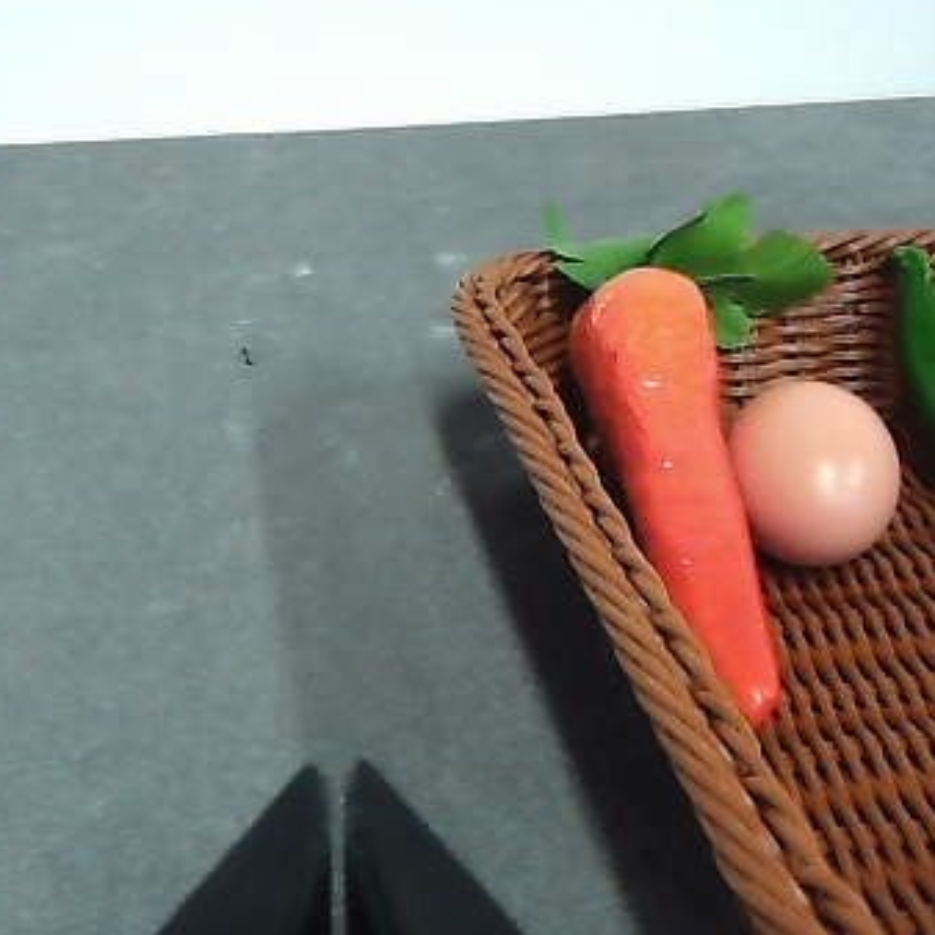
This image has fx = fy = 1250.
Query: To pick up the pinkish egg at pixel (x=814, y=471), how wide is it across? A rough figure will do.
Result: 4 centimeters
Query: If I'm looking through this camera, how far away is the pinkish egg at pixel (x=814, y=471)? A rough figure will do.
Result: 32 centimeters
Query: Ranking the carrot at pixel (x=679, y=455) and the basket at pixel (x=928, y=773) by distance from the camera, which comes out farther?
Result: the carrot
